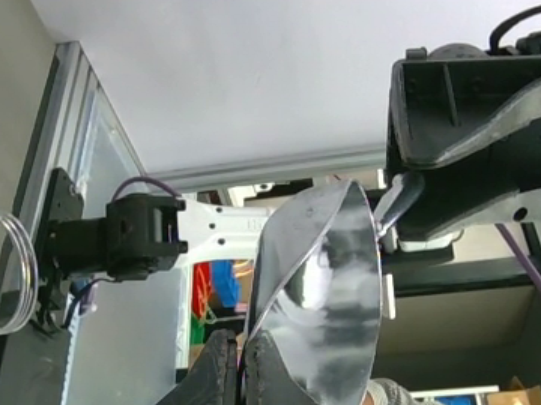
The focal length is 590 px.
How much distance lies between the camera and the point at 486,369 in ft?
13.34

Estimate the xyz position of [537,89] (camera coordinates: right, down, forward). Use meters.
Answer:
(0.117, -0.049, 0.270)

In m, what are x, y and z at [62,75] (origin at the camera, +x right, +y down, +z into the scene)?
(-0.267, -0.162, 0.757)

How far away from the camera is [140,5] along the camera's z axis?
76.6cm

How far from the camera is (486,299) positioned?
4.29 m

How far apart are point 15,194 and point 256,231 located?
0.26 m

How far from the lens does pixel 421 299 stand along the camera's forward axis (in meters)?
4.35

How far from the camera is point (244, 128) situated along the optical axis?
94.9cm

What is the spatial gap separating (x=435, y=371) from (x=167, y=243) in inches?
153.39

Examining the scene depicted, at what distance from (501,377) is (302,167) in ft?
11.89

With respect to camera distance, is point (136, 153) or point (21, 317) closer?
point (21, 317)

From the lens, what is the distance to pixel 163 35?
80.5cm

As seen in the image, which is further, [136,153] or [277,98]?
[136,153]

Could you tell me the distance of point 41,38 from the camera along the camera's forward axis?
2.322 ft

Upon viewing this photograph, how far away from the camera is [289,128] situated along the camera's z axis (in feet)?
3.12

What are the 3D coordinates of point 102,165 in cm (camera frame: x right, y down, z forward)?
(-24.1, -5.2, 84.1)

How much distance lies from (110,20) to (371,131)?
42.9 cm

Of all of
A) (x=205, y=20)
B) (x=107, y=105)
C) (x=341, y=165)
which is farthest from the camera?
(x=341, y=165)

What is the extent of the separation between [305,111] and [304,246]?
2.556 feet

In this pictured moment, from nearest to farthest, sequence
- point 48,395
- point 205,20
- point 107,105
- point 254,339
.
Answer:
point 254,339, point 48,395, point 205,20, point 107,105

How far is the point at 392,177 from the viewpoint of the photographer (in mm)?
321

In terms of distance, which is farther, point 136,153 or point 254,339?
point 136,153

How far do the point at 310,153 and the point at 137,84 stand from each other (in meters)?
0.30
